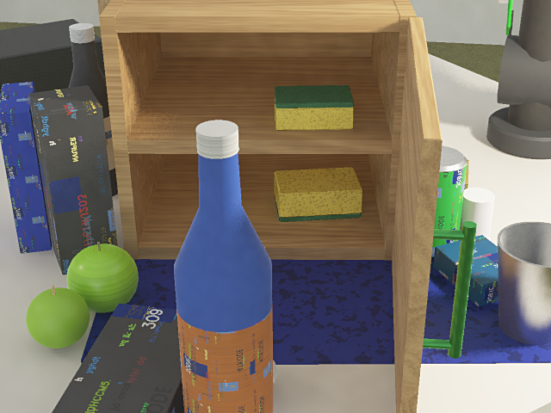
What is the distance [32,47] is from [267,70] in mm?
1373

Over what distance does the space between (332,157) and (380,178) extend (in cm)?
17.9

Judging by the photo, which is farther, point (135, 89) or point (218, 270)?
point (135, 89)

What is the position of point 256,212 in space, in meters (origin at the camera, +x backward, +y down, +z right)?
(-1.080, 0.007, -0.024)

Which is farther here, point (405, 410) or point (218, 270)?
point (405, 410)

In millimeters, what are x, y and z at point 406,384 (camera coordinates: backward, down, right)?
(-702, 148, 109)

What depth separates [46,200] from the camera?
1.00 m

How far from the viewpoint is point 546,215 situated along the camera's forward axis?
3.617 ft

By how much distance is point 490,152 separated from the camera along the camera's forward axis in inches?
50.14

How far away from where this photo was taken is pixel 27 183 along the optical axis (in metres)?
0.99

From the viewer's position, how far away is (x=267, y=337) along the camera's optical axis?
0.67 metres

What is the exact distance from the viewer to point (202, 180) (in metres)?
0.61

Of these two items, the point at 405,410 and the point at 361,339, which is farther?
the point at 361,339

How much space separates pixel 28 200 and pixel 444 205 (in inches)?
19.11

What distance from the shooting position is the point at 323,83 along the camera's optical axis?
109.2cm

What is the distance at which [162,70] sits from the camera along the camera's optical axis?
3.750 feet

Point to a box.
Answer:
(73, 170)

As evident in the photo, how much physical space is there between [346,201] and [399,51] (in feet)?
0.76
